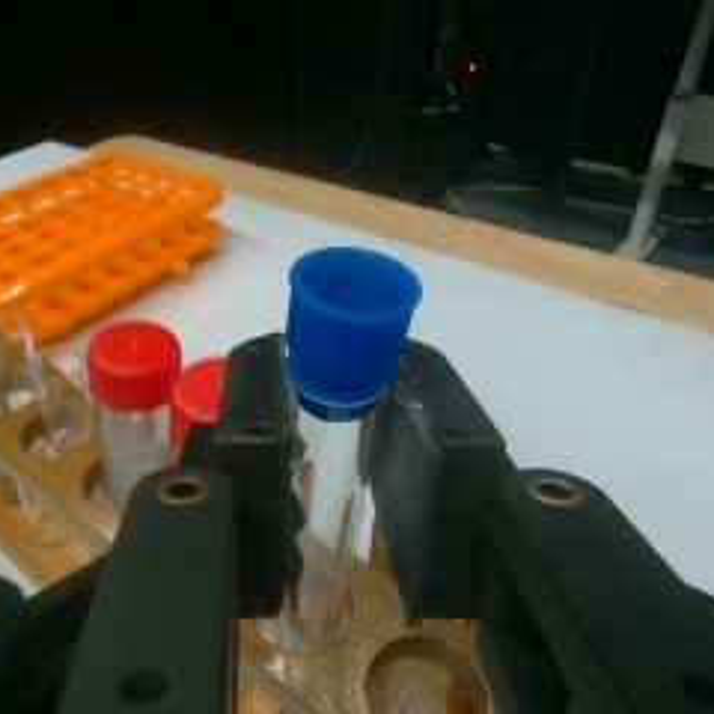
> Which one is farther, camera-wise: the red cap at pixel (135, 349) or the blue cap at pixel (352, 287)?
It's the red cap.
> Next, the distance between the blue cap at pixel (352, 287) and the orange rack at pixel (63, 245). In cm, please.
My estimate is 32.9 cm.
> Judging by the image, how wide do you think the blue cap at pixel (352, 287) is (cm)?
roughly 1.3 cm
